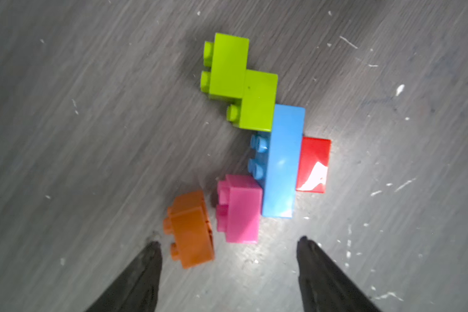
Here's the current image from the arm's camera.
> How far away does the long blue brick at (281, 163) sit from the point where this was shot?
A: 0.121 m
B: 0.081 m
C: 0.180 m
A
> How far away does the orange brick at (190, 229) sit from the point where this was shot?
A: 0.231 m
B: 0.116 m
B
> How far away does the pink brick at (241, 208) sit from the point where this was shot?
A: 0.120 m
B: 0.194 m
A
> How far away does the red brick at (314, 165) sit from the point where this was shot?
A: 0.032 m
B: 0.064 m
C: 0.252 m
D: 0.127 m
D
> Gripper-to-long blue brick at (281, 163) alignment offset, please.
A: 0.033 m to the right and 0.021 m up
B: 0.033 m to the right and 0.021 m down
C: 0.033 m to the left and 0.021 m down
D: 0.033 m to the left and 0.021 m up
A
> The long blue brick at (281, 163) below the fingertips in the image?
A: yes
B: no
B
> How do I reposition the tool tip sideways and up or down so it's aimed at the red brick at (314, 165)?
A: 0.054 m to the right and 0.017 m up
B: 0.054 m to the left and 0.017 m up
A
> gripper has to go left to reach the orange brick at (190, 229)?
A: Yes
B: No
A
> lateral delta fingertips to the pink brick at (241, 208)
0.009 m to the right.
